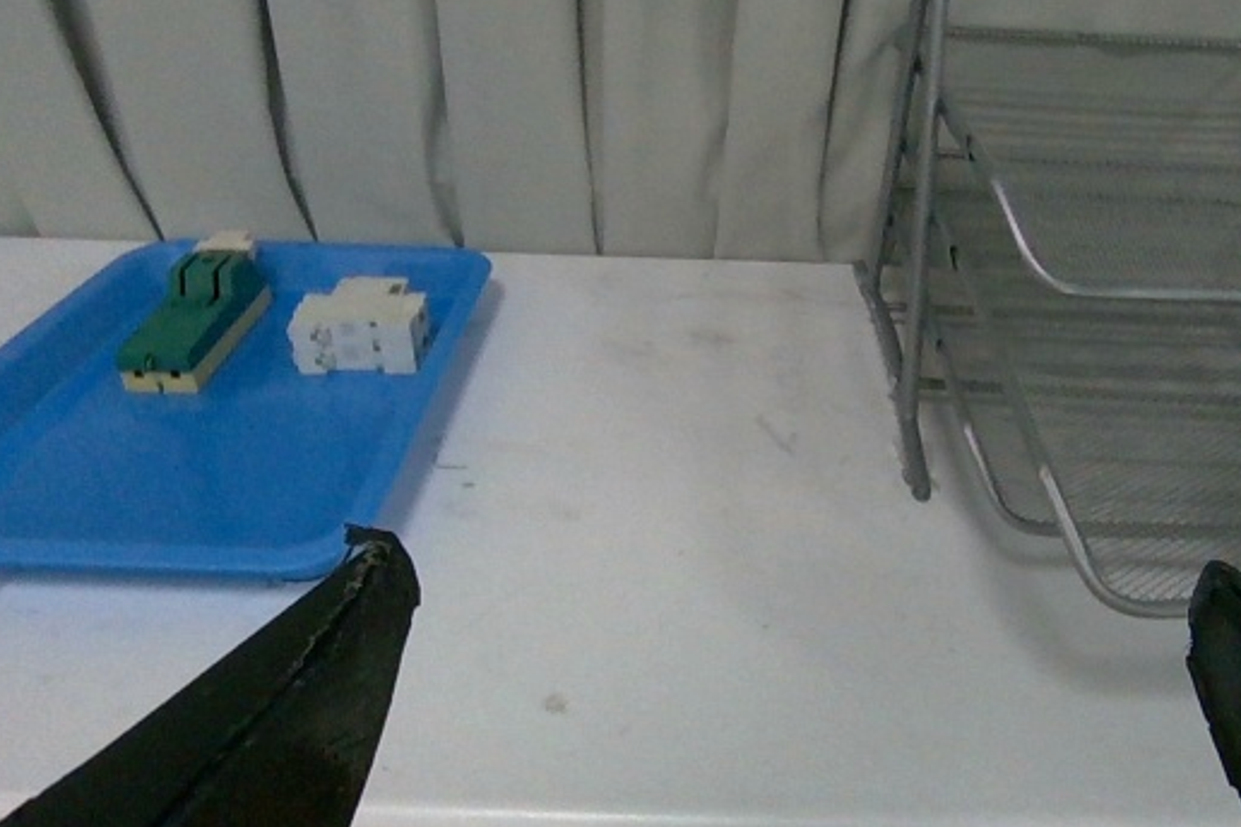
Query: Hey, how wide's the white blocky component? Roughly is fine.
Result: About 83 millimetres, judging by the image.
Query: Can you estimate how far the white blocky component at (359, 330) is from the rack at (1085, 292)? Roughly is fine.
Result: roughly 420 millimetres
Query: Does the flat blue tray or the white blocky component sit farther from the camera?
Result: Probably the white blocky component.
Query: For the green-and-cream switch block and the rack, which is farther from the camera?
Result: The green-and-cream switch block, I'd say.
